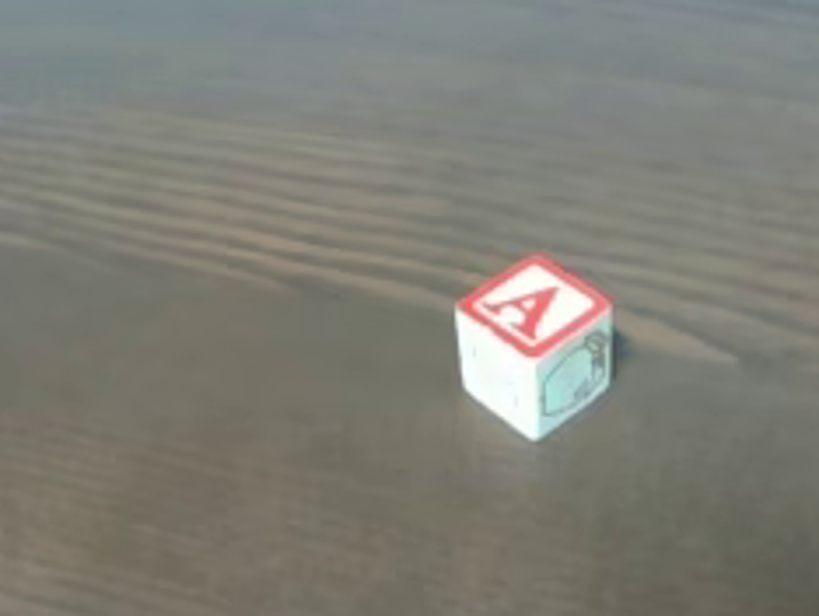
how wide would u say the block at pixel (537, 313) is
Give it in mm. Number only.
43
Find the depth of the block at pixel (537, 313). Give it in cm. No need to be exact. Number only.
29
